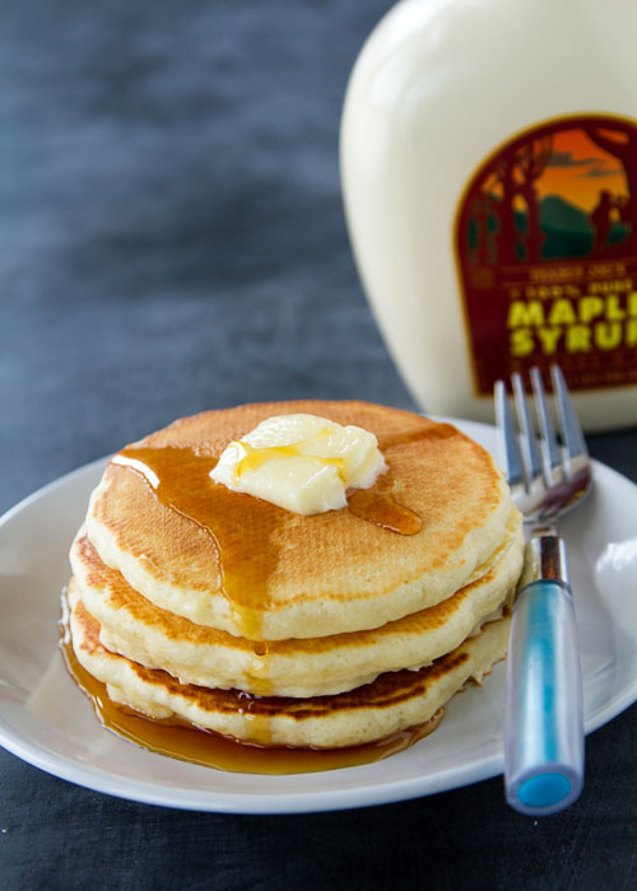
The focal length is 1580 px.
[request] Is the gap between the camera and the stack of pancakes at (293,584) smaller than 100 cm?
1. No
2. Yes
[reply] 2
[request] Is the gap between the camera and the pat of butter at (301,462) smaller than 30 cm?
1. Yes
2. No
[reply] 2
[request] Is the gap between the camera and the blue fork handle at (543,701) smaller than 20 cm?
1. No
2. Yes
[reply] 1
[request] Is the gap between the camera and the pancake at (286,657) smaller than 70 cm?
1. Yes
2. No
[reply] 1
